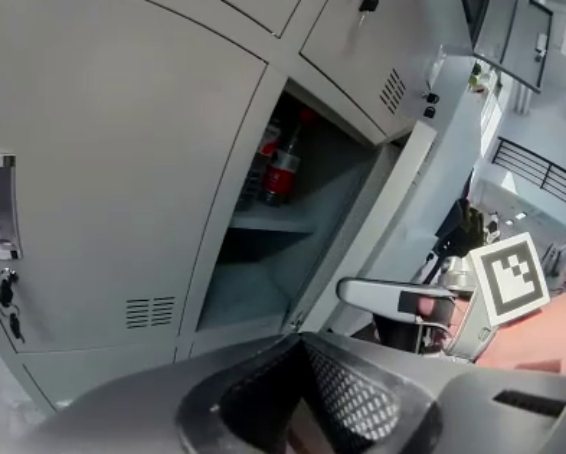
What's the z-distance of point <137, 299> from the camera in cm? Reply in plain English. Approximately 25.6 cm.
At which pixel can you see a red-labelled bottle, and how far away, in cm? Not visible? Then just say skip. <280, 166>, 46.0 cm
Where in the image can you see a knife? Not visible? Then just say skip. skip
